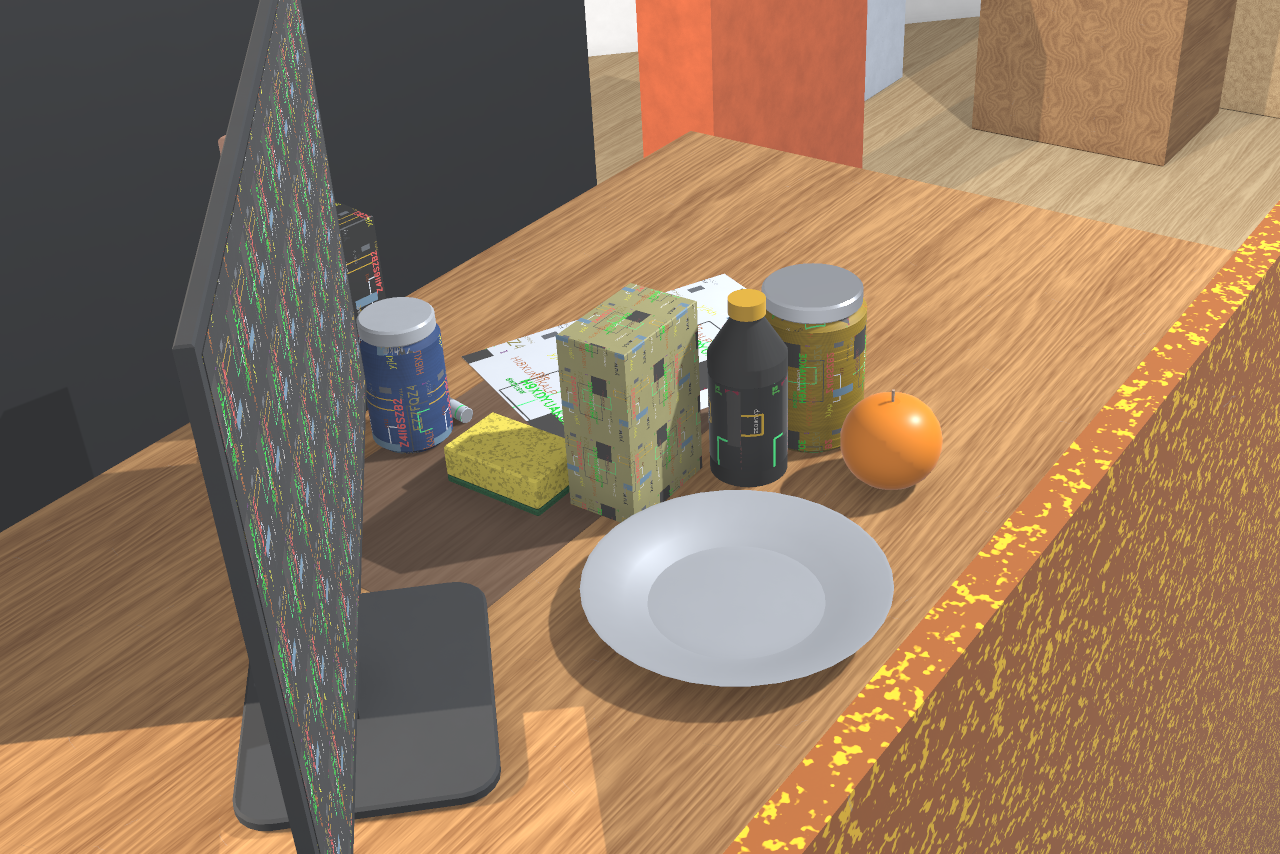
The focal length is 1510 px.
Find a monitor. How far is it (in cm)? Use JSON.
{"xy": [306, 492], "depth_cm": 80.3}
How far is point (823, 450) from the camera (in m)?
1.266
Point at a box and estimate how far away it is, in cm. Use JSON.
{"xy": [631, 401], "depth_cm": 113.5}
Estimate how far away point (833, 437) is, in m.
1.260
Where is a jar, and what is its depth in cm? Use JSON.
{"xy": [819, 348], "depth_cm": 121.1}
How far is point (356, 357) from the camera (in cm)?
118.5
